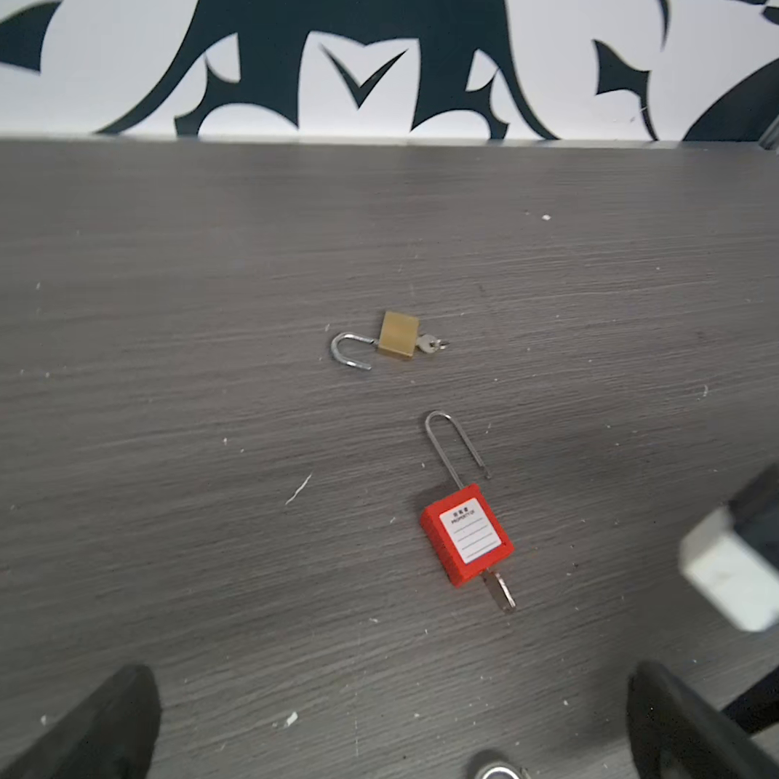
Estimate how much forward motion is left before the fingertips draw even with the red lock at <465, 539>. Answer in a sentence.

Looking down the gripper's axis, the fingertips are behind the red lock at <465, 539> by 17 cm.

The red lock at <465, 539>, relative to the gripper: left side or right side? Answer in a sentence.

With the gripper as reference, the red lock at <465, 539> sits to the right.

